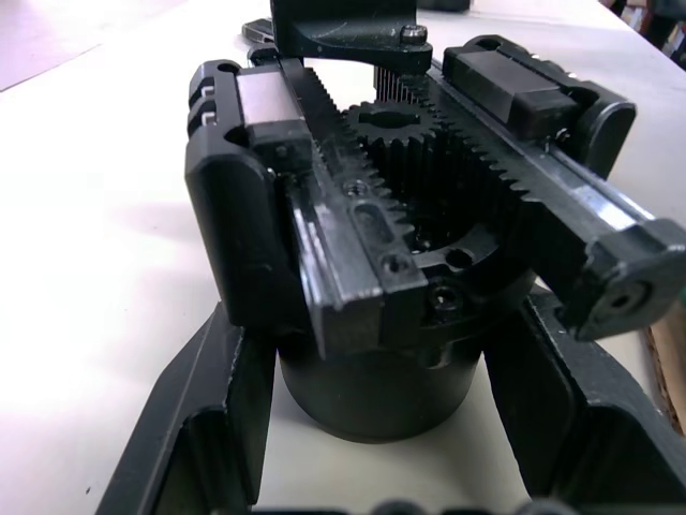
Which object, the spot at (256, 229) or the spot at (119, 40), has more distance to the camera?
The spot at (119, 40)
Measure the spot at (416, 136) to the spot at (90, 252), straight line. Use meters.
0.102 m
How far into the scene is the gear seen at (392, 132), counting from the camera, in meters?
0.066 m
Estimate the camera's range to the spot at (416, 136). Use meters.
0.064 m
